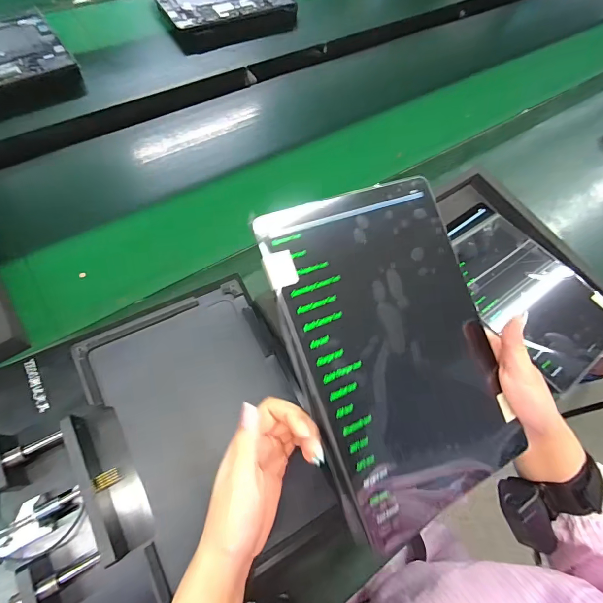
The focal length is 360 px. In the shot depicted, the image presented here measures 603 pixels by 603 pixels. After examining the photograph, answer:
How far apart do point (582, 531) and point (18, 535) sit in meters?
0.501

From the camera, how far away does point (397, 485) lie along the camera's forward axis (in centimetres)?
26.4

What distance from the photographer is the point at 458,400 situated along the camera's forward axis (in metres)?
0.298

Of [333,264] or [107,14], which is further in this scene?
[107,14]

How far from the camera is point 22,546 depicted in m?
0.312

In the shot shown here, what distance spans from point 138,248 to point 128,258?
0.019 metres

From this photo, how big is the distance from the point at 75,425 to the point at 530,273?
0.598 metres

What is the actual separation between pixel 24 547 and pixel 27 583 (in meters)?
0.038

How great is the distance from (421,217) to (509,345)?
5.05 inches

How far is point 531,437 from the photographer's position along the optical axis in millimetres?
313

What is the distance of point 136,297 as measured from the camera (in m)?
0.451

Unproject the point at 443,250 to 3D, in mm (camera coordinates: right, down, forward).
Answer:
(122, -44, 309)

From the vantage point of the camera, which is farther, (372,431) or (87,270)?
(87,270)

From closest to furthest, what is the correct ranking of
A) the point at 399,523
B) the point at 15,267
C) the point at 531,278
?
the point at 399,523 < the point at 15,267 < the point at 531,278

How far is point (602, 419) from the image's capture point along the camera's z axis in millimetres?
1335

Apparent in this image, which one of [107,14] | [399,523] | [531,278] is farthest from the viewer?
[107,14]

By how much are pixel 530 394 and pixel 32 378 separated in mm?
478

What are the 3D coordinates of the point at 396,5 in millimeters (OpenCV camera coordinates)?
(331, -1035, 1248)

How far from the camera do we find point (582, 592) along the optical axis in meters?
0.235

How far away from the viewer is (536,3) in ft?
5.133

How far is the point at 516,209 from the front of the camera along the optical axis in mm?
554

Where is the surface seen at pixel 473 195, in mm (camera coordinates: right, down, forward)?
(269, -166, 560)

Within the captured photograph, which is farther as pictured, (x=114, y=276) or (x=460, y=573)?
(x=114, y=276)
